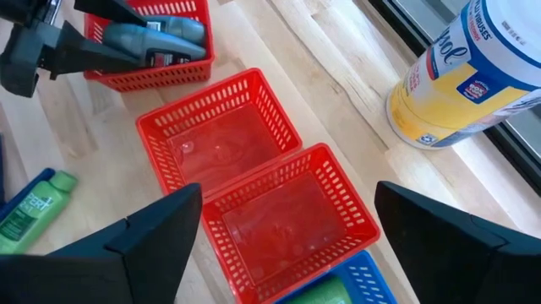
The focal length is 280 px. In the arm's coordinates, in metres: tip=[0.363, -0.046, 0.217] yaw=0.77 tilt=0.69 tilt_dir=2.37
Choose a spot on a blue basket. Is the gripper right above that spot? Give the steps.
Blue basket: at (357, 271)
Spot straight below the gripper: (282, 229)
Offset right in the image ≈ 0.078 m
Offset up in the image ≈ -0.044 m
Image right, in the arm's axes = (cos(yaw), sin(yaw)) = (cos(0.77), sin(0.77)) = (0.718, 0.696)
Image up, in the arm's axes = (-sin(yaw), cos(yaw)) = (-0.696, 0.718)
Move = offset right × image right + offset up × image up = 0.078 × (0.718, 0.696) + (-0.044) × (-0.696, 0.718) = (0.087, 0.023) m
Target = tip + move = (0.363, -0.046) + (0.087, 0.023) = (0.450, -0.023) m
Length of the move = √(0.087² + 0.023²) = 0.090 m
Lined up (within 0.02 m)? 0.090 ≥ 0.02, so no
